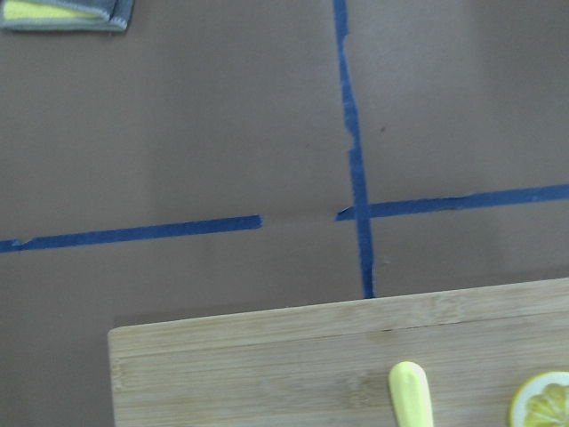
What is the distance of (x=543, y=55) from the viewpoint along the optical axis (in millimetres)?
284

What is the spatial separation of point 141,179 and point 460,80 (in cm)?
24.6

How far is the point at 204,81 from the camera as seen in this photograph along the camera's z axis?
1.042ft

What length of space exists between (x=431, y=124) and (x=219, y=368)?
224 mm

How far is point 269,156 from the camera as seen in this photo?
30.5 cm

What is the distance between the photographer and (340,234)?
0.292 meters

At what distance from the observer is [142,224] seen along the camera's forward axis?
314mm

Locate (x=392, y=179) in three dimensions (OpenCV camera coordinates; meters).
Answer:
(0.075, -0.023, 0.290)

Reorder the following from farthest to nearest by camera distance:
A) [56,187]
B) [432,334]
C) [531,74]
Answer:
[56,187] > [531,74] > [432,334]

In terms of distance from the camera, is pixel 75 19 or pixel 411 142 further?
pixel 75 19

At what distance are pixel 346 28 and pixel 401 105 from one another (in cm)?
7.2

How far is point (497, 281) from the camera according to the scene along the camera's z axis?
27.4 cm

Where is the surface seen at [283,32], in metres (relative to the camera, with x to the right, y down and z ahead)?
(-0.002, -0.136, 0.312)

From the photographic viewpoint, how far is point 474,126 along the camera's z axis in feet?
0.938

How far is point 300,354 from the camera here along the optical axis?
0.271m

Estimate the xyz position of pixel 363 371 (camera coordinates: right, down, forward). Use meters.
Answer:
(0.050, 0.102, 0.264)

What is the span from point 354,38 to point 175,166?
0.164 metres

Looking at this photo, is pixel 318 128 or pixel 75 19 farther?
pixel 75 19

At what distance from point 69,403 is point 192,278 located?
0.133 metres

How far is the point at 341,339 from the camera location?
268mm

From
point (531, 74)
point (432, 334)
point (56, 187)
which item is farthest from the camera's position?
point (56, 187)

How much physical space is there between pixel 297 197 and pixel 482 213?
12.7 cm
